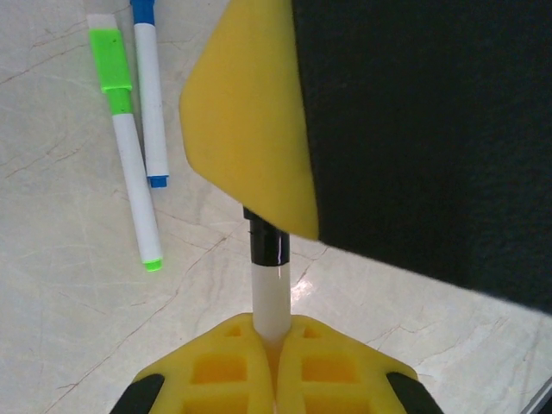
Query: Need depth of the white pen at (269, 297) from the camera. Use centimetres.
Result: 7.8 cm.
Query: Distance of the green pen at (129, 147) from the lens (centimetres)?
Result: 15.0 cm.
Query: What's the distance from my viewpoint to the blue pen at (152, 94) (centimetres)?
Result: 15.3 cm.
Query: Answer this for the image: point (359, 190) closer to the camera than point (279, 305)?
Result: Yes.
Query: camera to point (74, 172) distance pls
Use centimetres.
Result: 15.0 cm.
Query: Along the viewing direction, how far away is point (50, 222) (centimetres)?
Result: 14.7 cm.
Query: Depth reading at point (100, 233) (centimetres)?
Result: 15.6 cm.
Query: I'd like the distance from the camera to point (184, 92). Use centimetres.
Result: 6.1 cm.
